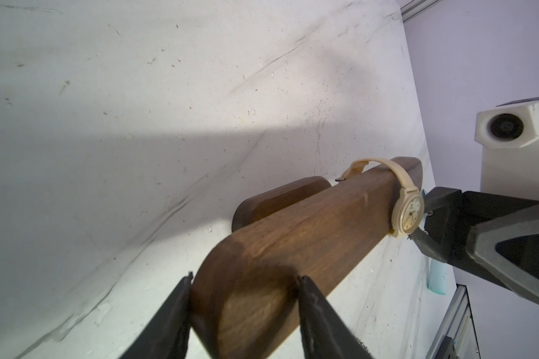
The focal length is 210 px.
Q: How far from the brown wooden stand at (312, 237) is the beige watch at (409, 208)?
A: 11.2 centimeters
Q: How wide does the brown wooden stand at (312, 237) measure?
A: 9.0 centimeters
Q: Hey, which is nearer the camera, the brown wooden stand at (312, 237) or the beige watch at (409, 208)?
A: the brown wooden stand
